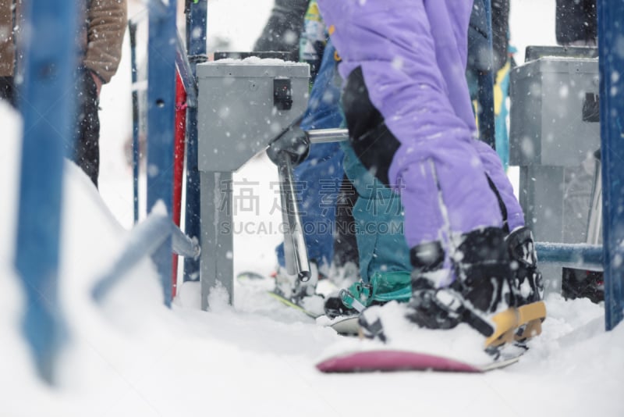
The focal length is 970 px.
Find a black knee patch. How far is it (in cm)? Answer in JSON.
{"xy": [367, 128], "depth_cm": 252.9}
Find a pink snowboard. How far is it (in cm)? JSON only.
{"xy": [401, 362], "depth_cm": 218.5}
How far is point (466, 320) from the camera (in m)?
2.315
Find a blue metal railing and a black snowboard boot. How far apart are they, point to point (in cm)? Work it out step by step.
Blue metal railing: pixel (145, 248), depth ~ 225.2 cm
Black snowboard boot: pixel (462, 291), depth ~ 232.0 cm
Offset across the image ~ 75.3 cm
Depth offset = 232.0 - 225.2 = 6.8 cm
Total distance = sqrt(offset across the image**2 + depth offset**2) = sqrt(75.3**2 + 6.8**2) = 75.6 cm
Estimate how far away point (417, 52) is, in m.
2.471
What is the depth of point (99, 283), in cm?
194.9
